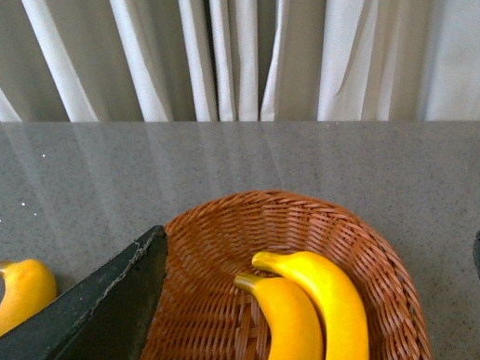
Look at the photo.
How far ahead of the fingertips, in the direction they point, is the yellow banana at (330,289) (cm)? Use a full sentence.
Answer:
To be level with the yellow banana at (330,289), the gripper must still advance 13.5 centimetres.
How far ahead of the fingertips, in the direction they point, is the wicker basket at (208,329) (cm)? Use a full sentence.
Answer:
To be level with the wicker basket at (208,329), the gripper must still advance 12.6 centimetres.
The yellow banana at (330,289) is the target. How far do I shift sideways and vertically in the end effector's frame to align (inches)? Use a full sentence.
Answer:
To center the yellow banana at (330,289) on the tool axis, the gripper moves 1.0 inches to the right and 7.2 inches down.
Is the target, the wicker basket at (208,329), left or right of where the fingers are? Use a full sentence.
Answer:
The side of the gripper that the wicker basket at (208,329) is on is the left.
